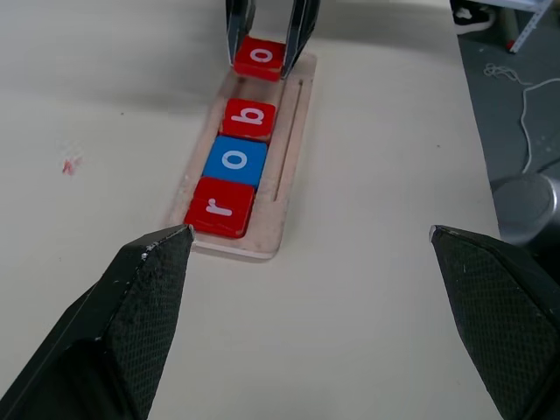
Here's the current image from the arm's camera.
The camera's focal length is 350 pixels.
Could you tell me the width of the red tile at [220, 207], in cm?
Best guess: 3.1 cm.

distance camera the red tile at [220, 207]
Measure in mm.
178 mm or so.

